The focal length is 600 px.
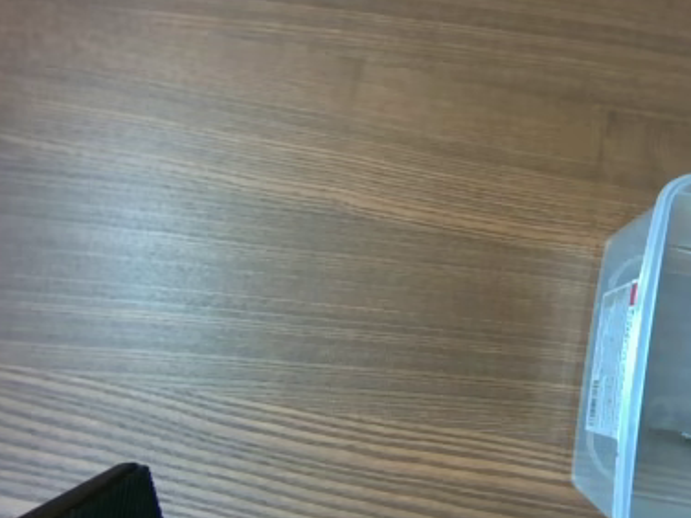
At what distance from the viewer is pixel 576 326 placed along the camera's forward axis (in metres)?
0.353

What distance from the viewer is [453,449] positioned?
1.133ft

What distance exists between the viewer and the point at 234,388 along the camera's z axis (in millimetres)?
358

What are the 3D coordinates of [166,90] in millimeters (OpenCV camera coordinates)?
(-107, -102, 390)

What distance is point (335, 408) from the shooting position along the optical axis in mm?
353

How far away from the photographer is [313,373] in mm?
357

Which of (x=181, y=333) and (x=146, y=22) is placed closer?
(x=181, y=333)

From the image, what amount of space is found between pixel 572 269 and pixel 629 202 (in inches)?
2.33

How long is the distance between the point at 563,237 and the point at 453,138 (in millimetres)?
94

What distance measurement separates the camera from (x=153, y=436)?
35.6 cm

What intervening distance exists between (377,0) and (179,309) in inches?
9.07

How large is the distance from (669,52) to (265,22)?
26.8 centimetres

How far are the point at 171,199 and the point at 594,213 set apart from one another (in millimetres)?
260

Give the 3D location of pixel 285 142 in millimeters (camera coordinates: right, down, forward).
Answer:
(-35, -71, 381)

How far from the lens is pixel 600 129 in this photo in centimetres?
37.2

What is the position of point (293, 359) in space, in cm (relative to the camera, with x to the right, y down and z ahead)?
(-2.9, 5.9, 35.9)

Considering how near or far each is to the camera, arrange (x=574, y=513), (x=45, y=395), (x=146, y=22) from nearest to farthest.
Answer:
(x=574, y=513)
(x=45, y=395)
(x=146, y=22)

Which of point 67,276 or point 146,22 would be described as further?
point 146,22

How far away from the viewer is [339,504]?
0.344 m

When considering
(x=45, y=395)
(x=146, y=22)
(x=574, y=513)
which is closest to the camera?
(x=574, y=513)

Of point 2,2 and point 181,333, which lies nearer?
point 181,333

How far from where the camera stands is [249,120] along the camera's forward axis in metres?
0.384

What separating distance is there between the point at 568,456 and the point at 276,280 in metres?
0.206
